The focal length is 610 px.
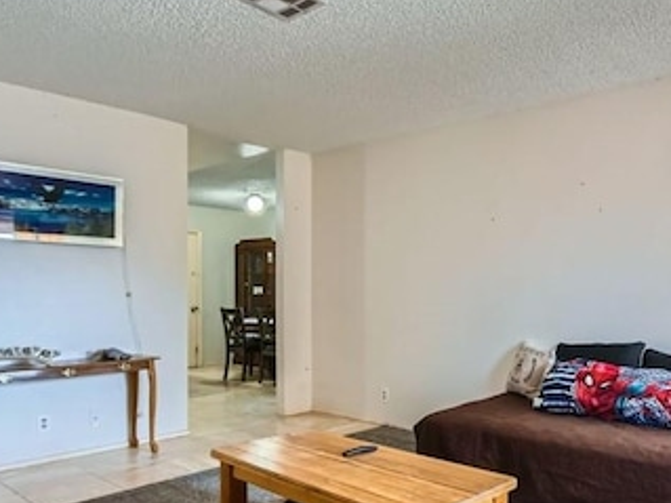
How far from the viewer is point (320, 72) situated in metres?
3.82

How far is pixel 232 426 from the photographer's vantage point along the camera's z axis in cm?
532

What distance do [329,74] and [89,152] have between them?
1.93 meters

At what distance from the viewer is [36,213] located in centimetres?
447

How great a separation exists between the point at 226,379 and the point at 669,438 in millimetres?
6116

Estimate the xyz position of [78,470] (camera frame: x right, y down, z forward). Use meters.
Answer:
(-1.60, 1.41, 4.17)

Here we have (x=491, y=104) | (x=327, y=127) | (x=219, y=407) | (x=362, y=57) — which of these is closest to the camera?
(x=362, y=57)

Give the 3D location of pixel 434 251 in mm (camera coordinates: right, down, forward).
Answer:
(824, 3, 4938)

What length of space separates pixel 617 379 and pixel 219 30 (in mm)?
2804

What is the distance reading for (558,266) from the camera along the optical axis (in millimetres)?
4083

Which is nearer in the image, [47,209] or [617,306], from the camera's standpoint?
[617,306]

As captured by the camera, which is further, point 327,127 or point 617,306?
point 327,127

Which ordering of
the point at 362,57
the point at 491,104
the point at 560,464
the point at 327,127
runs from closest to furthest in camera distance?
the point at 560,464 < the point at 362,57 < the point at 491,104 < the point at 327,127

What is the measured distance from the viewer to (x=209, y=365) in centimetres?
965

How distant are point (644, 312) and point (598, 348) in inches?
14.5

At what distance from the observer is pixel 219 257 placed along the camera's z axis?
9.69 m

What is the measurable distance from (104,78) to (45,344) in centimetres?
180

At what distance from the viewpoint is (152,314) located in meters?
4.99

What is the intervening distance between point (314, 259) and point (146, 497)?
2.93m

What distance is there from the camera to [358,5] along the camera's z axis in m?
2.93

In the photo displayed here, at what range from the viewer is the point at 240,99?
4.44m

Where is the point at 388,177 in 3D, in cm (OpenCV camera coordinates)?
(48, -63, 534)

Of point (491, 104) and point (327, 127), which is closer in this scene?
point (491, 104)
